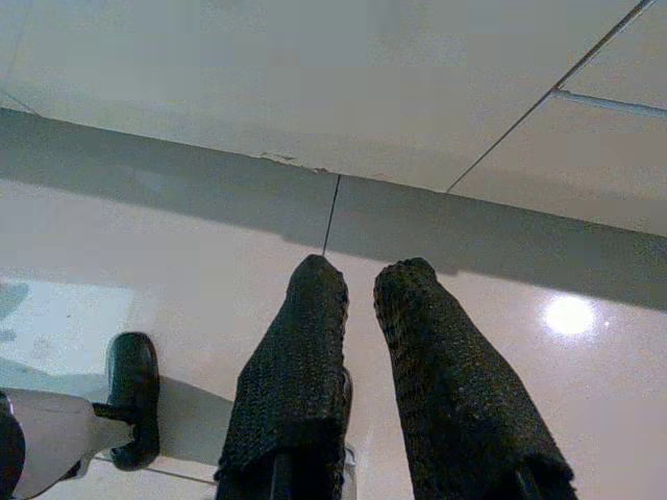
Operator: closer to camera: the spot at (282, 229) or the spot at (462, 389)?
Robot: the spot at (462, 389)
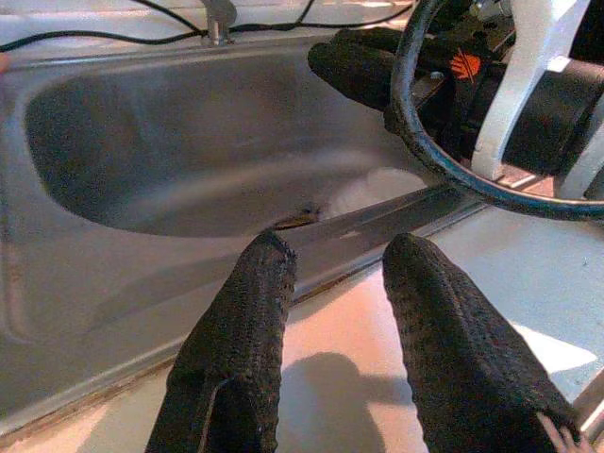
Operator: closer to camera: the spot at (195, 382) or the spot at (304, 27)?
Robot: the spot at (195, 382)
